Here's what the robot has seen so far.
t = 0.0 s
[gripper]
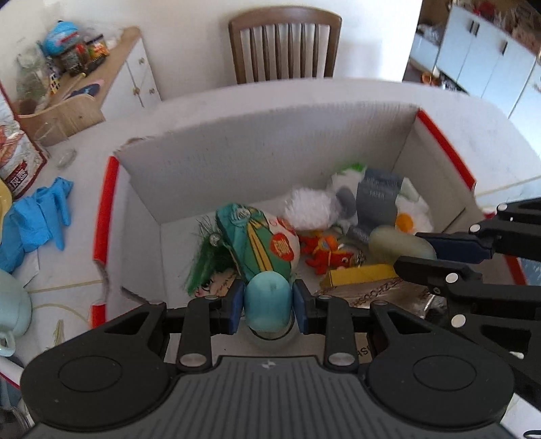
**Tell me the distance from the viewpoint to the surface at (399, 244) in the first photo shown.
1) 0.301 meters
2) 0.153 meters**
2

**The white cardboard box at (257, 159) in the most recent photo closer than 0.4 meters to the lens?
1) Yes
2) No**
1

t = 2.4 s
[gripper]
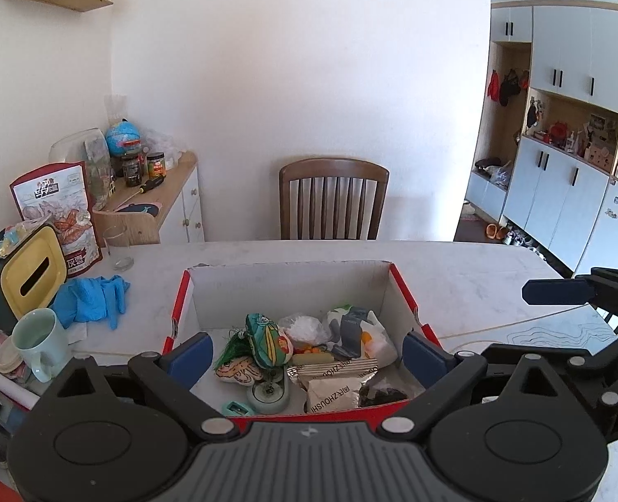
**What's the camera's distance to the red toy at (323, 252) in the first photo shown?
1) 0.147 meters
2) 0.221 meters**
2

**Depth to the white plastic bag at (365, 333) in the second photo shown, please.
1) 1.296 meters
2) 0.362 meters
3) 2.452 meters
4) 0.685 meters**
2

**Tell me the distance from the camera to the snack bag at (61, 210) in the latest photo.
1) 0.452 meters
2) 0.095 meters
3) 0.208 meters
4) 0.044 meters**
1

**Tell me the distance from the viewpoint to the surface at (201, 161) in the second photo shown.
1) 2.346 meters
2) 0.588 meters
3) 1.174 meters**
3

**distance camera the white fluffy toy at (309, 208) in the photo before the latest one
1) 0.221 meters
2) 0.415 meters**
1

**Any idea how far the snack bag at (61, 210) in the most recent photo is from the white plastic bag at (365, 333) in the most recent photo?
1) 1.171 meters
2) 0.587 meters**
2

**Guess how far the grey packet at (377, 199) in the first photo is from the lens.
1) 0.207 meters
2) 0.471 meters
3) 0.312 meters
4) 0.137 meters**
1

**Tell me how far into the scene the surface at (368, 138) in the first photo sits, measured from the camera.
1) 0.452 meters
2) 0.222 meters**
2

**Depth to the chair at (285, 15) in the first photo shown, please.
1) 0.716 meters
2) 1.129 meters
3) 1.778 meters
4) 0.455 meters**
1

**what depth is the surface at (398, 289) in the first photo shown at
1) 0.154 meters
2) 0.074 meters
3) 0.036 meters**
1

